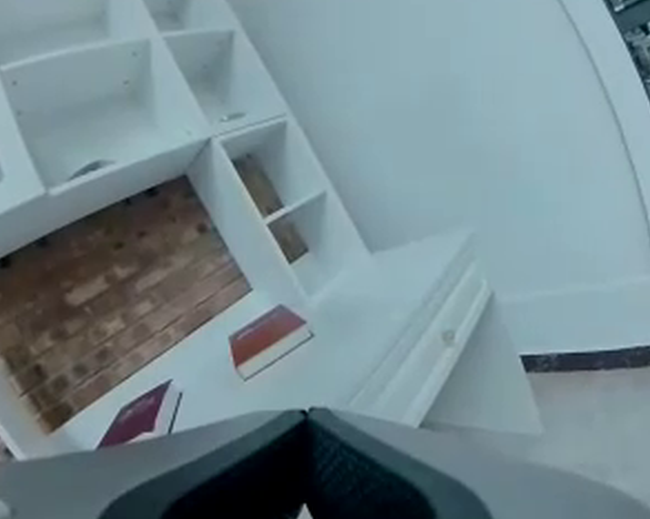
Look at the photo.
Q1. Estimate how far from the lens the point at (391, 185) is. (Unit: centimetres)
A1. 117.6 cm

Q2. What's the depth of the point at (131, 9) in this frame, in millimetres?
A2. 697 mm

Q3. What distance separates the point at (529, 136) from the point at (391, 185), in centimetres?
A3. 48.8 cm

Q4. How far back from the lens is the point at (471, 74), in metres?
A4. 0.837 m

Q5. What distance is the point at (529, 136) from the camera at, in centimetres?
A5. 82.9 cm

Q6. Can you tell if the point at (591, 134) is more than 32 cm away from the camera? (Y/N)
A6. Y

